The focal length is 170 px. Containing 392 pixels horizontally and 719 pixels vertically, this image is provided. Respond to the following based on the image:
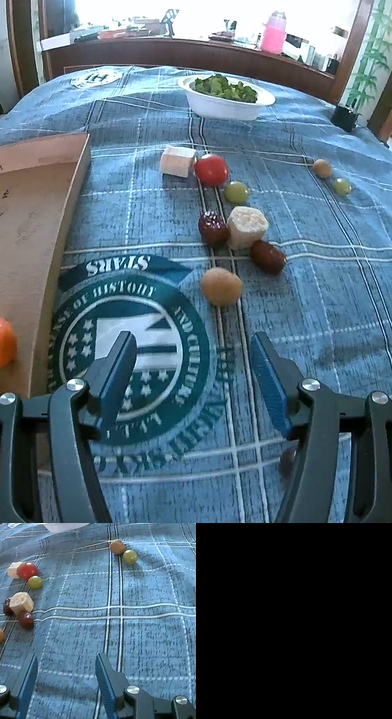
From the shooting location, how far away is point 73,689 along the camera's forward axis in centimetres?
15.2

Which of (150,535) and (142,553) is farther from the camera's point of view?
(150,535)

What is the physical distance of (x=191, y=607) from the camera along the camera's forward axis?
0.582 feet

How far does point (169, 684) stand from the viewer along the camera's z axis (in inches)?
5.42

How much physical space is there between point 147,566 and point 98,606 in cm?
9.9

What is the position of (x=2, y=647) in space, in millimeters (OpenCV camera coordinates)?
(-126, 37, 197)

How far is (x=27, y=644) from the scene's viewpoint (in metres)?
0.192

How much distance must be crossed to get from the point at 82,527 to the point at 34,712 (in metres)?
0.356

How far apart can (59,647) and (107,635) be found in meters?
0.055

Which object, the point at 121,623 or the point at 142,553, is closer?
the point at 121,623

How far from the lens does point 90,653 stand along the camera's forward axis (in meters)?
0.172

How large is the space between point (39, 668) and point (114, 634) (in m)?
0.089

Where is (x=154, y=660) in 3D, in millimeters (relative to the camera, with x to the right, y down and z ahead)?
(56, 38, 154)

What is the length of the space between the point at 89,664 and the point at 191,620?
122 mm

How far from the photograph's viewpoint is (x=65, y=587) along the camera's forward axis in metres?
0.237

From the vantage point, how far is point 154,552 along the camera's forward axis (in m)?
0.242

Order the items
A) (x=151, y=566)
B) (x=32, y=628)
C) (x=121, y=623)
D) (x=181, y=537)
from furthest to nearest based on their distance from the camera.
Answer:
(x=181, y=537) > (x=151, y=566) > (x=32, y=628) > (x=121, y=623)

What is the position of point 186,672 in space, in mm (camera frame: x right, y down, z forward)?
(87, 48, 140)

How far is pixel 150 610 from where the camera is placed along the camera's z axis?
0.619ft

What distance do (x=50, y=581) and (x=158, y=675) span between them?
20.8cm

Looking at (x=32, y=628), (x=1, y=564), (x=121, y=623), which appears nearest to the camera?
(x=121, y=623)

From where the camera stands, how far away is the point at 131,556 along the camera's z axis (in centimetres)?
23.4

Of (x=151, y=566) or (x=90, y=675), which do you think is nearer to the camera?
(x=90, y=675)
